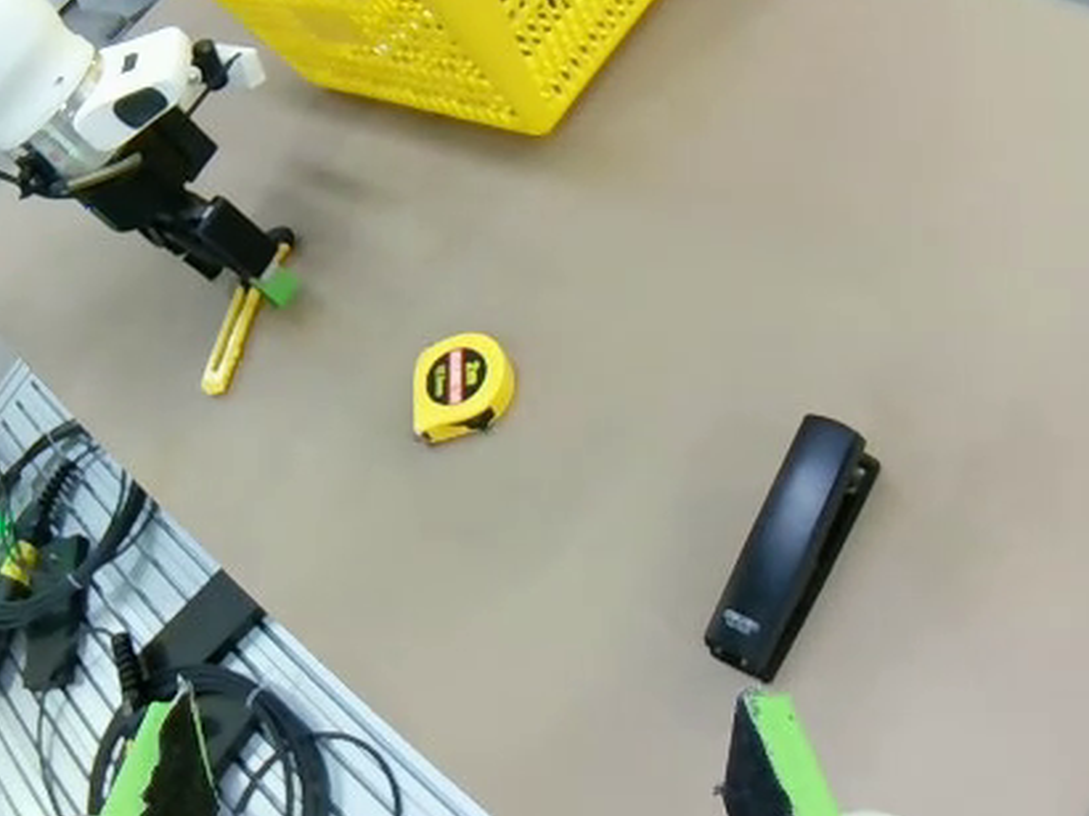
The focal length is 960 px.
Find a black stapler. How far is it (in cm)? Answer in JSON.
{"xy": [793, 544], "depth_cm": 38.9}
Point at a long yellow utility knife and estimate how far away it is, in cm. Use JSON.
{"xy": [237, 340], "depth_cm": 67.8}
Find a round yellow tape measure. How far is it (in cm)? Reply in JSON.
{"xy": [457, 388], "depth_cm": 54.5}
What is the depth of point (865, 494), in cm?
42.5
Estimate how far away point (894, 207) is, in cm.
48.9
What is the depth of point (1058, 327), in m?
0.414
